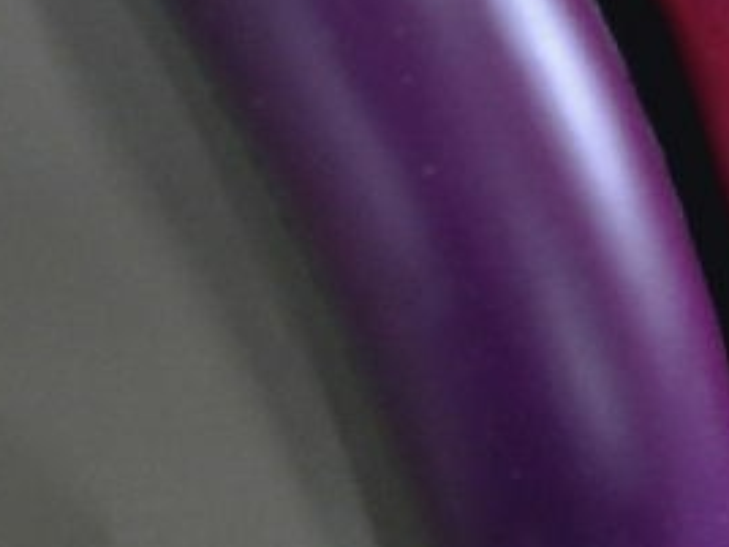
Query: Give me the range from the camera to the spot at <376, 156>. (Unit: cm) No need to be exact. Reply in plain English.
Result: It's about 13 cm away.
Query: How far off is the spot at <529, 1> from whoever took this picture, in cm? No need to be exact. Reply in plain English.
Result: Maybe 13 cm.
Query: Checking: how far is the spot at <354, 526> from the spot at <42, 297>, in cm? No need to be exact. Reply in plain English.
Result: Straight line: 5 cm.
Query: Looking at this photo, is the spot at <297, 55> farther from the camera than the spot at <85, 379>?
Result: no
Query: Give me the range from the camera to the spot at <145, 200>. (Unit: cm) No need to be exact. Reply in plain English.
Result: Around 17 cm.
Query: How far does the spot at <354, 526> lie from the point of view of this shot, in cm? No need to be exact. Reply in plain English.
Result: Somewhere near 17 cm.
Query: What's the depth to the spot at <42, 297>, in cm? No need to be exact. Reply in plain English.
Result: About 17 cm.
